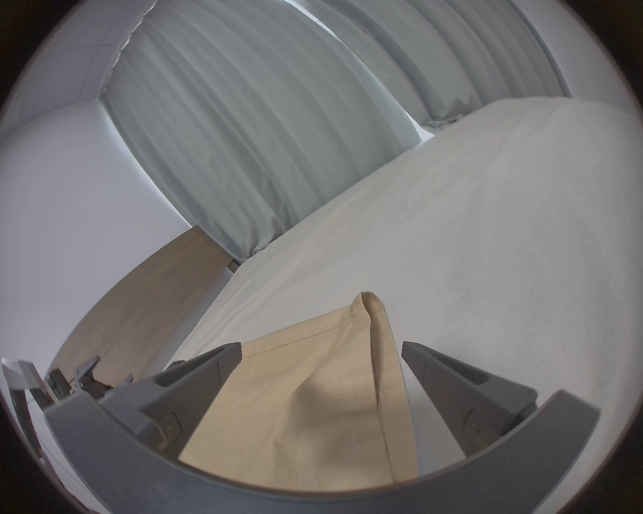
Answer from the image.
distance from camera to pixel (265,221), in cm? -> 106.8 cm.
please estimate depth for pixel (412,255)
Report lengths in cm. -> 19.3 cm.
closer one? pixel (321,118) / pixel (260,257) -> Pixel (321,118).
Range to pixel (286,314), in cm? -> 28.1 cm.
